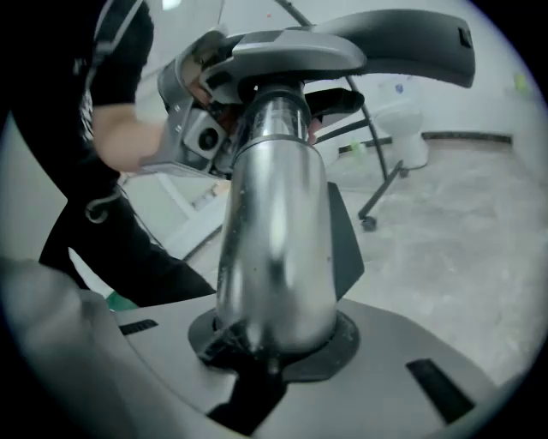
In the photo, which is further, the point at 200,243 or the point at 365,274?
the point at 200,243

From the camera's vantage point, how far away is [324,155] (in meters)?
1.546

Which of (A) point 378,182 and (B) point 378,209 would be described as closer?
(B) point 378,209

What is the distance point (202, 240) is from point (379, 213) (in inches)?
74.62

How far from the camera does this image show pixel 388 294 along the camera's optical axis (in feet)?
0.896

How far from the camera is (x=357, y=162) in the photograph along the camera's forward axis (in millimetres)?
1140

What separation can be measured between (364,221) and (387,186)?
247 mm

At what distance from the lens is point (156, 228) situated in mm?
1481

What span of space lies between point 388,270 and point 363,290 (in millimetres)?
104

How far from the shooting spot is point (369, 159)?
3.498 ft

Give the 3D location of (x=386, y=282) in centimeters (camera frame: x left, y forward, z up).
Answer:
(-33.2, 30.1, -18.9)

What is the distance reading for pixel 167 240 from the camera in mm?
1527

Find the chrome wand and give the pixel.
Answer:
(275, 240)

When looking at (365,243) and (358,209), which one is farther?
(358,209)

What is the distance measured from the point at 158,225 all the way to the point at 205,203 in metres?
0.804

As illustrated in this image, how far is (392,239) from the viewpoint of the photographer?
390 millimetres

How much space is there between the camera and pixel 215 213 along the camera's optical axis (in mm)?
1625

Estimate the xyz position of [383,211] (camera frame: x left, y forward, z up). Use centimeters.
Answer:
(-50.5, 51.7, 4.3)
